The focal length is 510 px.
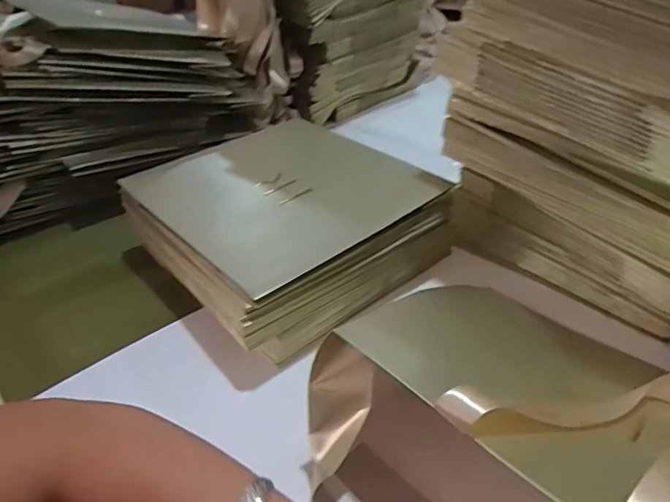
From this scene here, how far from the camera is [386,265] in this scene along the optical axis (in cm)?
57.6

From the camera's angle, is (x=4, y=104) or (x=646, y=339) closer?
(x=646, y=339)

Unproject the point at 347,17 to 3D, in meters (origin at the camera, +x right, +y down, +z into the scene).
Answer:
(0.023, -0.434, 0.940)

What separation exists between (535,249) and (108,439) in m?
0.506

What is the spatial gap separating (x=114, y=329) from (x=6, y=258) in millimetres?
173

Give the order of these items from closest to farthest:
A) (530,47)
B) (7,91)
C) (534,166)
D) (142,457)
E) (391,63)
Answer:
1. (142,457)
2. (530,47)
3. (534,166)
4. (7,91)
5. (391,63)

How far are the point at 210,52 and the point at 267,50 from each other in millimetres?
110

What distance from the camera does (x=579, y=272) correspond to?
585 millimetres

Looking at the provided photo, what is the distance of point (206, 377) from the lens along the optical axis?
59.9cm

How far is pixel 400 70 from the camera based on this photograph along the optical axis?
1.126m

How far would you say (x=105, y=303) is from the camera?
60.9 cm

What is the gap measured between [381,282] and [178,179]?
282 mm

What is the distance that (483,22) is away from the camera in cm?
52.3

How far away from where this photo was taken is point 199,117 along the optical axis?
31.63 inches

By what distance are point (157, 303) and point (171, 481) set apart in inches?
14.56

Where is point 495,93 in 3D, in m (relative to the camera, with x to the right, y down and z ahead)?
(0.164, -0.162, 0.519)

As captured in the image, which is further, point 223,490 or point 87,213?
point 87,213

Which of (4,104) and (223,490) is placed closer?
(223,490)

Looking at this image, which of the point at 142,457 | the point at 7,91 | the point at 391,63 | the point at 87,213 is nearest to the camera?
the point at 142,457

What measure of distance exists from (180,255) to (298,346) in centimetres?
16.2

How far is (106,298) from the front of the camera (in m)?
0.606

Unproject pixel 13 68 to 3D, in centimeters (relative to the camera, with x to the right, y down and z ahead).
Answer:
(-42.5, -24.1, 67.2)

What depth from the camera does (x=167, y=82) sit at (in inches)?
30.97
